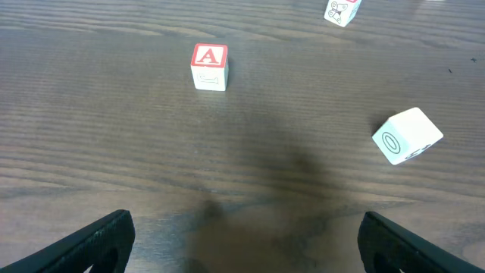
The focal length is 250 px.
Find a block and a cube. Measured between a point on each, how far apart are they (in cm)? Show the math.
Block: pixel (408, 133), depth ≈ 18.3 cm
Cube: pixel (341, 10), depth ≈ 28.1 cm
Gap across the image ≈ 14.3 cm
Depth gap = 28.1 - 18.3 = 9.8 cm
Total distance = √(gap across the image² + depth gap²) = √(14.3² + 9.8²) = 17.3 cm
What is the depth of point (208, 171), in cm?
19.7
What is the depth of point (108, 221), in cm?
8.2
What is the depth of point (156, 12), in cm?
29.9
